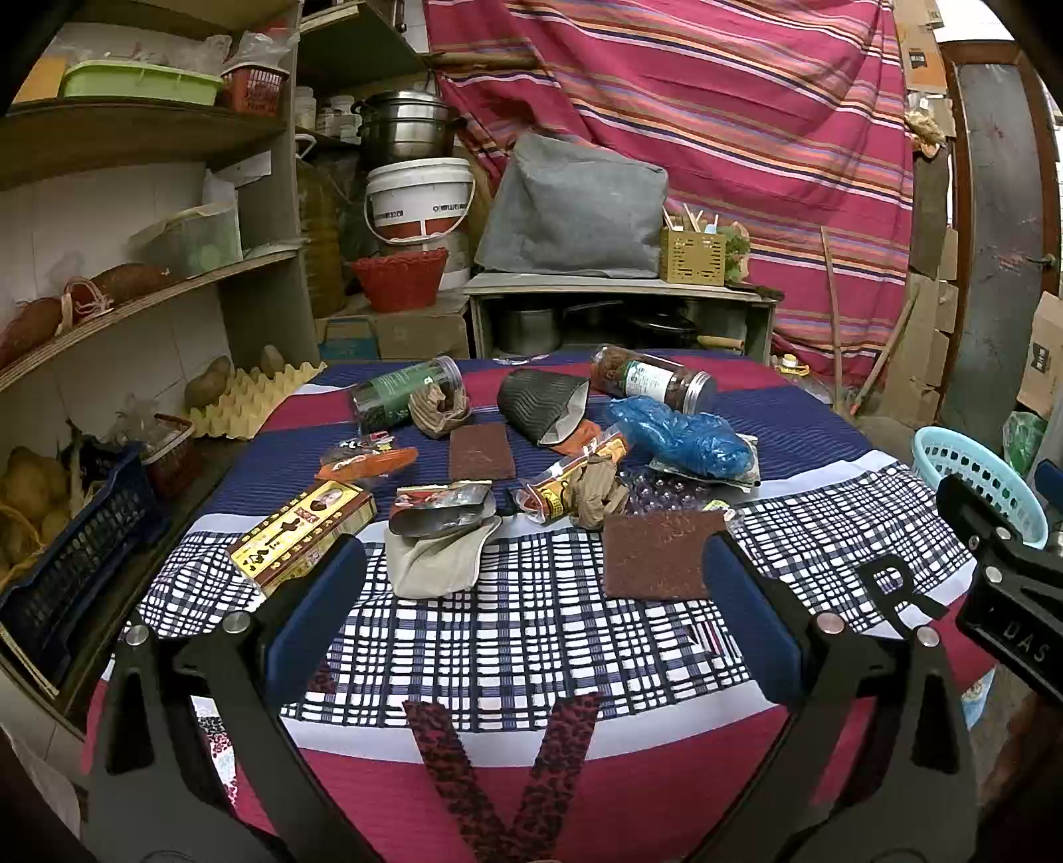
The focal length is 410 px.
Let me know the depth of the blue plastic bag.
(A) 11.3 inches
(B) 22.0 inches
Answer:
A
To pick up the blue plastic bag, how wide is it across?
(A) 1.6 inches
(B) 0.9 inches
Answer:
A
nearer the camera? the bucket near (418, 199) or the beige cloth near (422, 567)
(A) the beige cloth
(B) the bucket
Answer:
A
